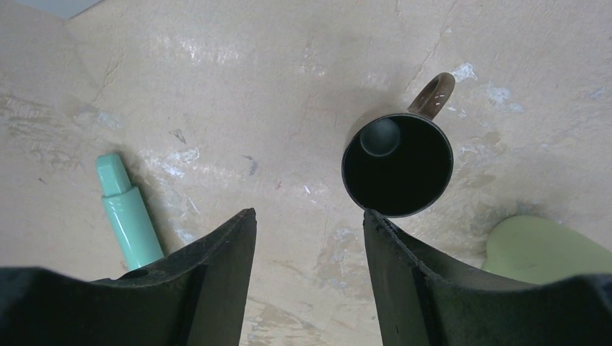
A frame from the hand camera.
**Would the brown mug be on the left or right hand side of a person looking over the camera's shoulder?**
Right.

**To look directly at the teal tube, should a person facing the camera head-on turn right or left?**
Right.

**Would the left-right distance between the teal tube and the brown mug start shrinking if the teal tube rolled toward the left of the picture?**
No.

